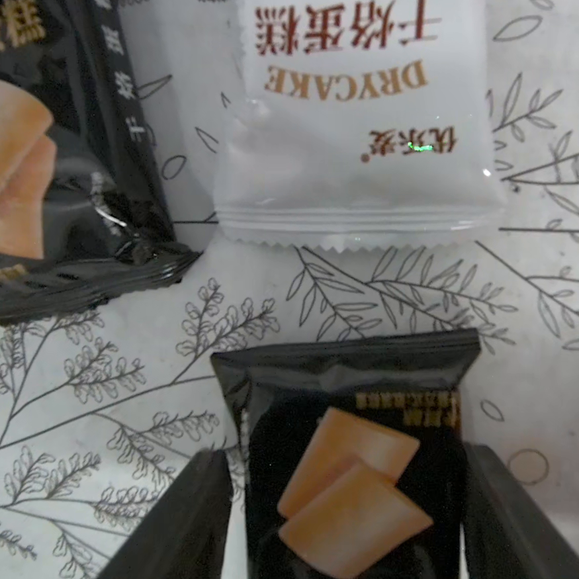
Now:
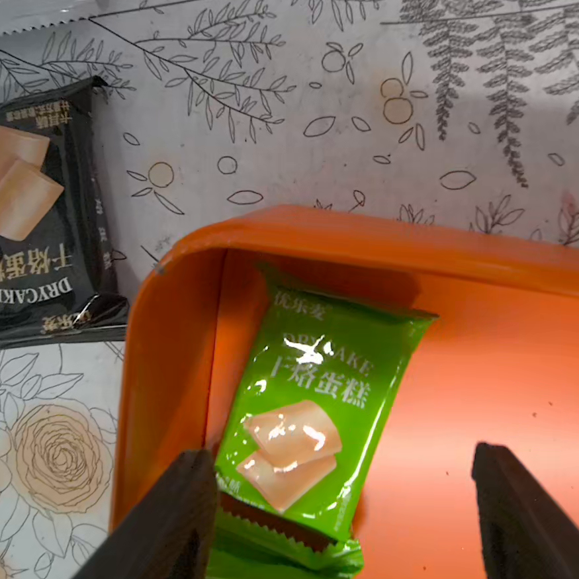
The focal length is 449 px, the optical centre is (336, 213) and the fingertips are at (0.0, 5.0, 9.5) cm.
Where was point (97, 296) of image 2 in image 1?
out of view
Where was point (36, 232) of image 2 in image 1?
[371, 571]
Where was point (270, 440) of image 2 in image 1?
out of view
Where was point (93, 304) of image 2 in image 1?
out of view
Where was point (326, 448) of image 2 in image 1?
out of view
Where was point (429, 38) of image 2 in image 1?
out of view
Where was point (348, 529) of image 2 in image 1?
out of view
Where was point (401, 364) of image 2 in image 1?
out of view
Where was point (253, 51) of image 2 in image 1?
out of view
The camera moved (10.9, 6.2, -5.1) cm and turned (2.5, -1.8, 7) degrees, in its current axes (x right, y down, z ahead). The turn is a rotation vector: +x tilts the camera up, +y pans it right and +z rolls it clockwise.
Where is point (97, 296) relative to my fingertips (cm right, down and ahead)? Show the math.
Same point in image 1: out of view, so can't triangulate
Estimated depth ~ 13.7 cm
Right of the camera = (x - centre x) * depth / focal length = (97 - 336) * 13.7 / 449 = -7.3 cm
Down from the camera = (y - centre y) * depth / focal length = (296 - 213) * 13.7 / 449 = 2.5 cm
From the fingertips = (right, down, depth) - fingertips = (-7.3, 2.5, 13.7) - (0.0, 5.0, 9.5) = (-7.3, -2.5, 4.2) cm
Is that point where the fingertips would close? no
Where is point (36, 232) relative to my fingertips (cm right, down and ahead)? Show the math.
Same point in image 1: (371, 571)
Lens distortion: small
Corrected for the turn = (371, 571) rotated by (-2.5, 1.8, -7) degrees = (433, 598)
Disparity in x = 433 - 36 = 397 px
Pixels from centre = 433 - 336 = 97 px
Depth = (focal length * move right - pixels from centre * move ahead) / disparity = (449 * 10.9 - 97 * (-5.1)) / 397 = (4894.1 - (-494.7)) / 397 = 5388.8 / 397 = 13.6 cm
Right of the camera = (x - centre x) * depth / focal length = (36 - 336) * 13.6 / 449 = -9.1 cm
Down from the camera = (y - centre y) * depth / focal length = (232 - 213) * 13.6 / 449 = 0.6 cm
From the fingertips = (right, down, depth) - fingertips = (-9.1, 0.6, 13.6) - (0.0, 5.0, 9.5) = (-9.1, -4.4, 4.1) cm
Is that point where the fingertips would close? no
